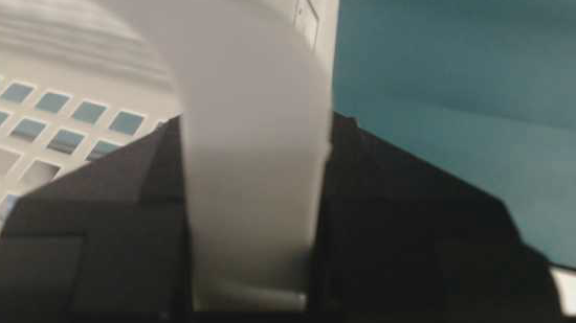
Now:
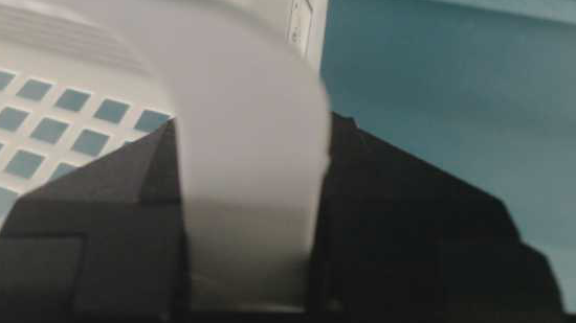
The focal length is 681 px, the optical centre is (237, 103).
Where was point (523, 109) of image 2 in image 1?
out of view
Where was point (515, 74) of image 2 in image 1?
out of view
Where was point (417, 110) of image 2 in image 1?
[490, 19]
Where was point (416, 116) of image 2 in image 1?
[489, 25]
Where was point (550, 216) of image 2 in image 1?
out of view
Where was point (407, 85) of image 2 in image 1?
out of view
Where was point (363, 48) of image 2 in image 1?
out of view
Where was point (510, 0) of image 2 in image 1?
out of view
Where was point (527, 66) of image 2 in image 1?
out of view
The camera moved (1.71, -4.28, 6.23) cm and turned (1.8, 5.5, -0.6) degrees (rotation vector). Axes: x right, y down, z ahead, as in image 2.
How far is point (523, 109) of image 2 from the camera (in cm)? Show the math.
In image 1: out of view, so can't triangulate
Depth by eye ≈ 37.1 cm
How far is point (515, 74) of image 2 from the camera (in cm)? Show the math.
In image 1: out of view, so can't triangulate
Depth by eye ≈ 36.1 cm
